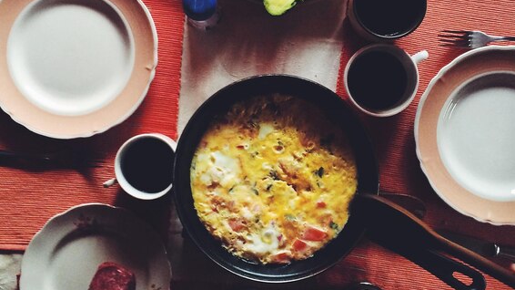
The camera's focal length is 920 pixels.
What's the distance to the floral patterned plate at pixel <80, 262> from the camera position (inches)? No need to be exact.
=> 47
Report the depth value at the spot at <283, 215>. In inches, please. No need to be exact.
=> 45
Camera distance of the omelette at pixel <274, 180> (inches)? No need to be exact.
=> 46
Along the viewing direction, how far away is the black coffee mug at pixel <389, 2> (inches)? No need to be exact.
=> 46
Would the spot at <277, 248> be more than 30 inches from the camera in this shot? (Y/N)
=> Y
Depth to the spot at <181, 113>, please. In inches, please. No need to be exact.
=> 48
